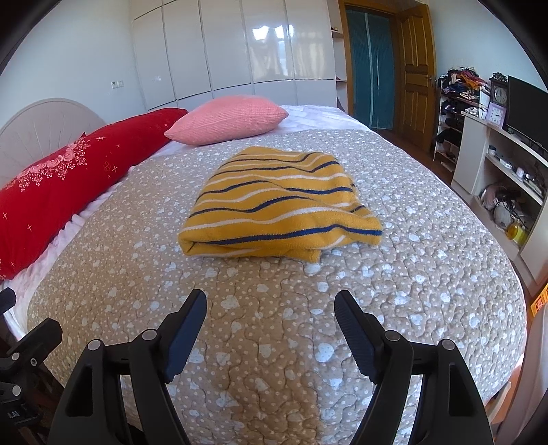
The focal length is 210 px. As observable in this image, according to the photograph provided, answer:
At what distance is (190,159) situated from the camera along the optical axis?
0.563m

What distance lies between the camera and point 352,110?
2.459 meters

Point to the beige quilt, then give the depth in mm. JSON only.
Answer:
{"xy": [308, 325], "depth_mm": 173}

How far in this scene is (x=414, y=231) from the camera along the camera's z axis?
240 mm

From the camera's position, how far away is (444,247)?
20.8 cm

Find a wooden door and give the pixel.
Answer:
(414, 72)

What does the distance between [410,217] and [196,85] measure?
2.377 m

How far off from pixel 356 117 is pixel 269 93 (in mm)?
1594

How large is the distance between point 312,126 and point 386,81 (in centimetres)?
287.9

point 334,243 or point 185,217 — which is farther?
point 185,217

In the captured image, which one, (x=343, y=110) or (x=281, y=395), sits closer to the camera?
(x=281, y=395)

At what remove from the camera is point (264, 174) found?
0.272 meters

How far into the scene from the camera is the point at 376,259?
21.5cm

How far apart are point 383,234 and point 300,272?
0.122m

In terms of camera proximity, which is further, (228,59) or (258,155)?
(228,59)

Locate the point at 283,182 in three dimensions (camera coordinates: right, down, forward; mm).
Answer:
(17, -68, 263)

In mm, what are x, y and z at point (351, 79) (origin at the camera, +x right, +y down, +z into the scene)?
(1079, -2083, 2083)

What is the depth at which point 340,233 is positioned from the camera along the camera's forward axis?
0.210 meters

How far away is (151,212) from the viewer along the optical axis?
36.4 cm
